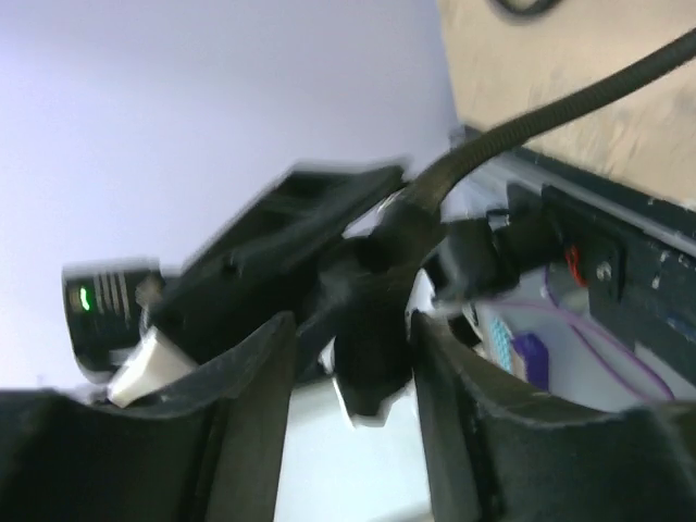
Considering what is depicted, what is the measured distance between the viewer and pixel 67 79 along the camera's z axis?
1.834ft

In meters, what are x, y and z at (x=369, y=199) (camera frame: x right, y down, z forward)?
(0.005, -0.025, 0.158)

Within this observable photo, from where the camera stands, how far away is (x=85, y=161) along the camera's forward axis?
0.607 m

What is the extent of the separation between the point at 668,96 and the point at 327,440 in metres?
2.229

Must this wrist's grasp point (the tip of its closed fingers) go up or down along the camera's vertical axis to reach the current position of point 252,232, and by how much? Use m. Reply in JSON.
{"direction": "up", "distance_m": 0.035}

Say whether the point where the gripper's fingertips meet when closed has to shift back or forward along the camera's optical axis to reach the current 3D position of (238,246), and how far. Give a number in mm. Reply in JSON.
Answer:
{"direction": "forward", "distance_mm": 48}

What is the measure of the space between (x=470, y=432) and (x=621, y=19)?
1.104 feet

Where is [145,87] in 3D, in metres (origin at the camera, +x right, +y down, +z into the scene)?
(-0.292, -0.248, 0.584)

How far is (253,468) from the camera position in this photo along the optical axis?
89mm

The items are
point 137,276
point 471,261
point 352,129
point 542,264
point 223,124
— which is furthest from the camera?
point 352,129

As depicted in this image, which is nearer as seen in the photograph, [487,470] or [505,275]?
[487,470]

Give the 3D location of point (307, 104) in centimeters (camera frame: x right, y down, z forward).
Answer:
(-7.4, -24.3, 63.6)

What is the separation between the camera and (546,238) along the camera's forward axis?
0.444 m

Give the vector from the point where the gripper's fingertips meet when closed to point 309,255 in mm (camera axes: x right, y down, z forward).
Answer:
(-17, -23, 22)

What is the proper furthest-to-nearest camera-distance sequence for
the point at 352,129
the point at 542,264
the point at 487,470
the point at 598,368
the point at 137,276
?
1. the point at 352,129
2. the point at 598,368
3. the point at 542,264
4. the point at 137,276
5. the point at 487,470

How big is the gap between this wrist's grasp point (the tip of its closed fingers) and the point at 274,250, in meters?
0.046

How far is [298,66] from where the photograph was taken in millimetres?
610

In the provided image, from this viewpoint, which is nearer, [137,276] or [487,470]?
[487,470]

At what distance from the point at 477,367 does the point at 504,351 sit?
0.730 meters

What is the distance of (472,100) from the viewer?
57.6 cm

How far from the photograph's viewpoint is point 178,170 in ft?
2.100

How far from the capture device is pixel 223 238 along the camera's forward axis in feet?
0.654

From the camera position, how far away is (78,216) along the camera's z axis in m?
0.639

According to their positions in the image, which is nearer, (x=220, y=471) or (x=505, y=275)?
(x=220, y=471)

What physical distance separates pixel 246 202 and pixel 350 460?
1.945 meters

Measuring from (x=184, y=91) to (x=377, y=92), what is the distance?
27.9 cm

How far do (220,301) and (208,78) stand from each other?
524 mm
